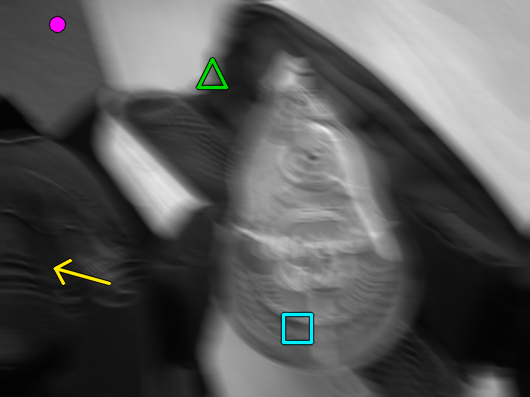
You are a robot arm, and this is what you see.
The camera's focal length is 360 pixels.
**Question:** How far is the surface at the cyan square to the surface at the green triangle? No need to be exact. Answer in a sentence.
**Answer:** The 3D distance between the surface at the cyan square and the surface at the green triangle comes to 16cm.

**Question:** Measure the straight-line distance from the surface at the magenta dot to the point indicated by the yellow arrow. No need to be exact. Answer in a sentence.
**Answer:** A string stretched from the surface at the magenta dot to the point indicated by the yellow arrow would measure 121cm.

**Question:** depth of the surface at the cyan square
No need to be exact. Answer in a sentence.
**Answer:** The surface at the cyan square lies at roughly 9cm from the camera.

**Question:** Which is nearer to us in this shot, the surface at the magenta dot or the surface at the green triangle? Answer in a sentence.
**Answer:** Between the surface at the green triangle and the surface at the magenta dot, the nearer to the camera turns out to be the surface at the green triangle.

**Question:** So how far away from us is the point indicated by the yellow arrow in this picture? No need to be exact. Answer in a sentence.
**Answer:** Along the camera's viewing axis, the point indicated by the yellow arrow is 26cm out.

